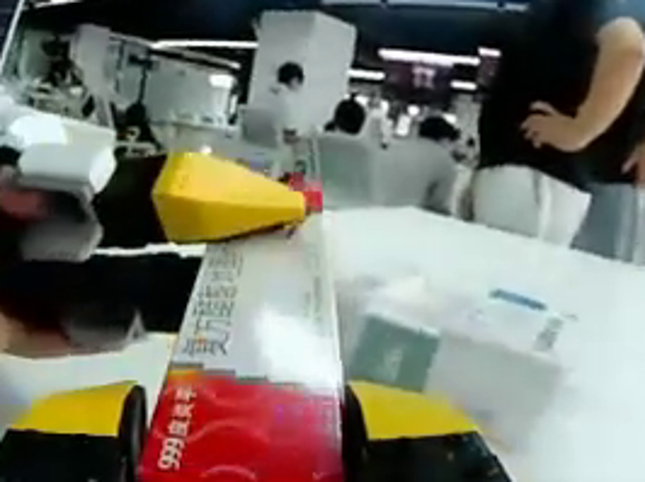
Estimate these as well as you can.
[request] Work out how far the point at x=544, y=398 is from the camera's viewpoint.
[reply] 27.5 cm
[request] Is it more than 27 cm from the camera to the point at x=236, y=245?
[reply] no
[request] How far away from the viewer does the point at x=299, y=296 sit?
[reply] 14.6 cm
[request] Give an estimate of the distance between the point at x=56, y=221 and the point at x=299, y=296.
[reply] 9.0 cm
